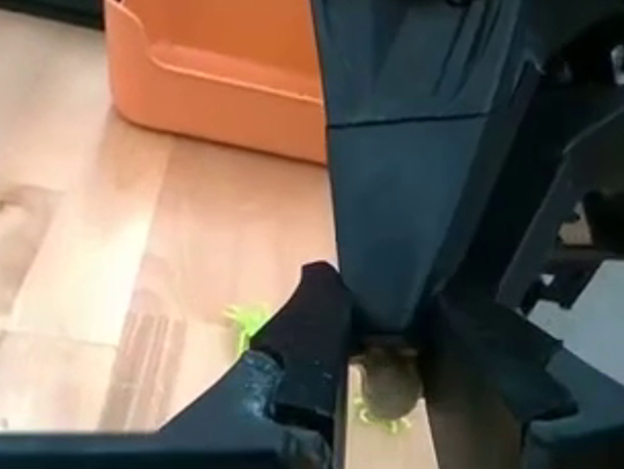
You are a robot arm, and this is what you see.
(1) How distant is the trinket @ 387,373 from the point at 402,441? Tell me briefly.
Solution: Straight line: 7.8 in.
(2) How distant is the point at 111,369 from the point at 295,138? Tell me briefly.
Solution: Straight line: 7.8 in.
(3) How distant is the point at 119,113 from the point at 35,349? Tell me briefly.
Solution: Straight line: 7.6 in.
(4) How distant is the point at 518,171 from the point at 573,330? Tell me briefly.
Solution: Straight line: 68.5 in.
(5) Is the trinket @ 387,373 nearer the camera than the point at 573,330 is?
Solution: yes
